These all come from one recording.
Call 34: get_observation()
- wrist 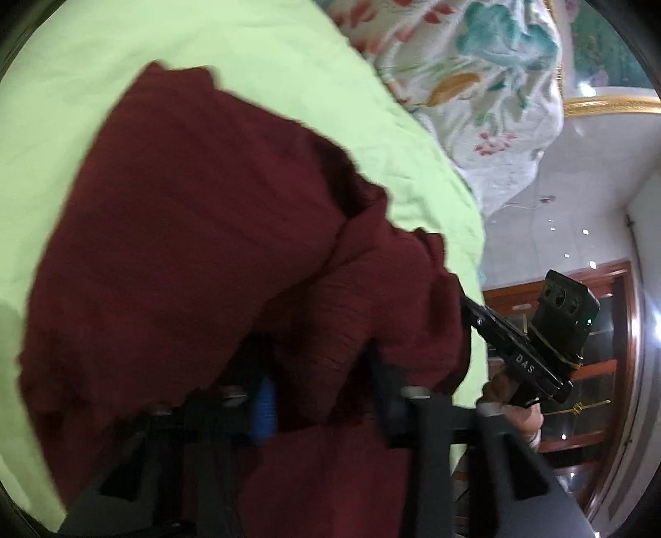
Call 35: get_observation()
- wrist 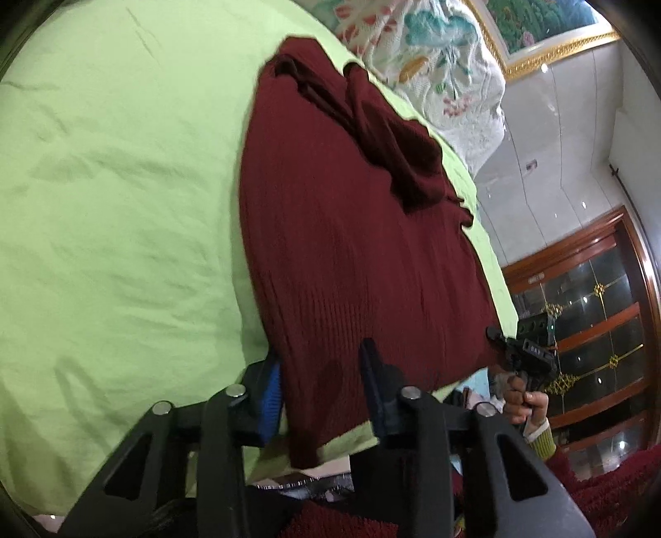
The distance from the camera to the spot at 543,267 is 169.1 cm.
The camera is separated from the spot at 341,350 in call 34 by 9.8 cm.
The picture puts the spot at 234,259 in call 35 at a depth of 13.6 cm.
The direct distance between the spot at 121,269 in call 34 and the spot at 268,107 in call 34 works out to 14.8 cm.
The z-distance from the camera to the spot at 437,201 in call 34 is 41.1 cm.
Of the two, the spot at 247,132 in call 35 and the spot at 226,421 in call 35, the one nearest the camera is the spot at 226,421 in call 35.
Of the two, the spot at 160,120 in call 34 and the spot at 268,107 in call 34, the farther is the spot at 268,107 in call 34.
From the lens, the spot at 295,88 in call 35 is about 22.0 cm away.
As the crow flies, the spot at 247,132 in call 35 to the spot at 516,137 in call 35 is 178.2 cm.
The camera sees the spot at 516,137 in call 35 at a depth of 111.6 cm.
